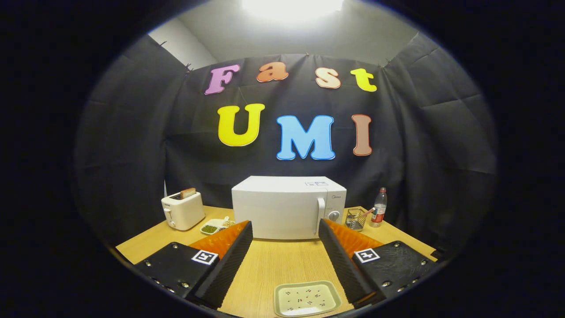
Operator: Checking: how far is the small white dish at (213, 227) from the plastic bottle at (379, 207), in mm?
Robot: Roughly 722 mm in a straight line.
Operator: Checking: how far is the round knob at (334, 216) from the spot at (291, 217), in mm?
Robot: Roughly 150 mm in a straight line.
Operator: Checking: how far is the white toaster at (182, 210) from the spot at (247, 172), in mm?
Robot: Roughly 452 mm in a straight line.
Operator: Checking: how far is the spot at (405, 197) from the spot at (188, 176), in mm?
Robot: Roughly 1472 mm in a straight line.
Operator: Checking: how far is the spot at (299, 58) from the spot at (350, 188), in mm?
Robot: Roughly 1118 mm in a straight line.
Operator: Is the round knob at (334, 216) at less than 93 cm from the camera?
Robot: Yes
